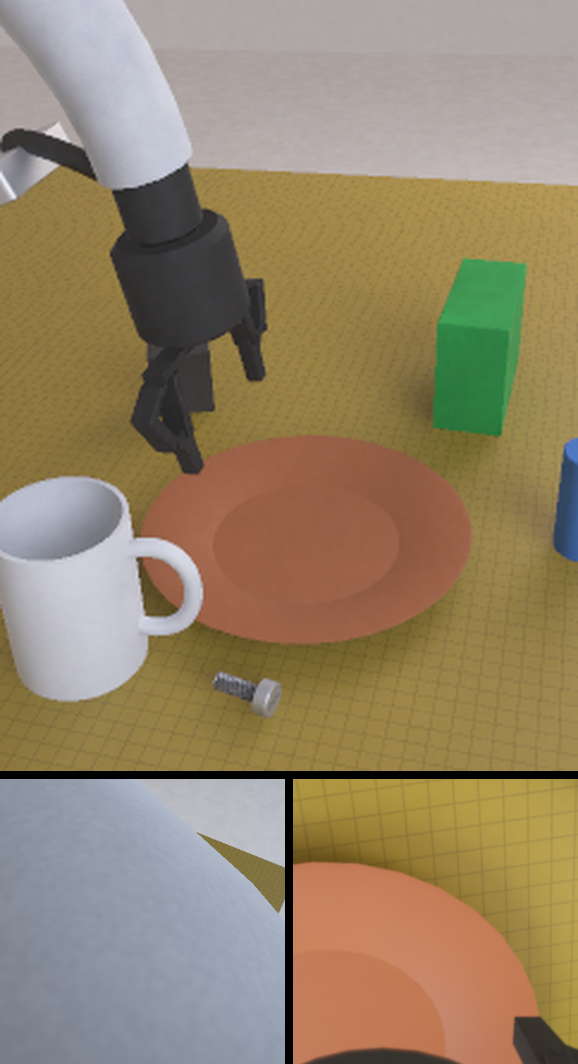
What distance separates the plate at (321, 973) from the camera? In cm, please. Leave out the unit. 24.2
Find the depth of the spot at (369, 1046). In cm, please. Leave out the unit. 26.3
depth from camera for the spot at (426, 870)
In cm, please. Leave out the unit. 23.7
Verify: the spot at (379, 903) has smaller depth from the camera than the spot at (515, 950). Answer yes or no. yes
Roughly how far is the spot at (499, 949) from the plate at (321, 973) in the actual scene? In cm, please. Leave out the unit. 8.2
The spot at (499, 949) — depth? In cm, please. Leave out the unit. 24.2
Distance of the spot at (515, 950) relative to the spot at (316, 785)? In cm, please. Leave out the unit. 12.2
